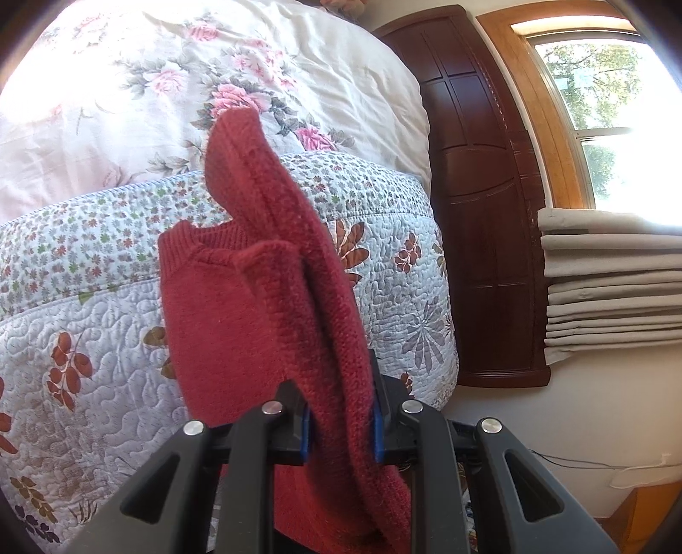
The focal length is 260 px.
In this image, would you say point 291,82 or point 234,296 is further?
point 291,82

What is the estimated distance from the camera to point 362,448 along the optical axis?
7.5 centimetres

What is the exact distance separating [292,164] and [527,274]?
2.964 feet

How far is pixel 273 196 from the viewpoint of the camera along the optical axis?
8.9 cm

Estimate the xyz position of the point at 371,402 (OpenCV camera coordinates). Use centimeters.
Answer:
(1.0, 3.7, 8.1)

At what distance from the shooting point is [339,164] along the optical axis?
1.353ft

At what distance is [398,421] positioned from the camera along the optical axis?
7.3 cm

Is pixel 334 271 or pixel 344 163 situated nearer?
pixel 334 271

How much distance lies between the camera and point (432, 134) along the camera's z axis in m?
0.871

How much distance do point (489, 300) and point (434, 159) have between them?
602 millimetres

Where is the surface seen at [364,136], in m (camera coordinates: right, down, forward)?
(0.064, -0.422, 0.627)

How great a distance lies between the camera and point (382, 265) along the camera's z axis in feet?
1.554

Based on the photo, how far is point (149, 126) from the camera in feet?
1.102

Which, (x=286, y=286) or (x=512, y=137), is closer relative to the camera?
(x=286, y=286)

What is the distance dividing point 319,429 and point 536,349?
1.114m

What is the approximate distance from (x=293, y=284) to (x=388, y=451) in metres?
0.059

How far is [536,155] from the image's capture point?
2.232ft

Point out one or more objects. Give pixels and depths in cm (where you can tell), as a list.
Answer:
- window [614, 119]
- dark wood headboard [481, 204]: 85.3 cm
- quilt [76, 349]
- floral duvet [192, 76]
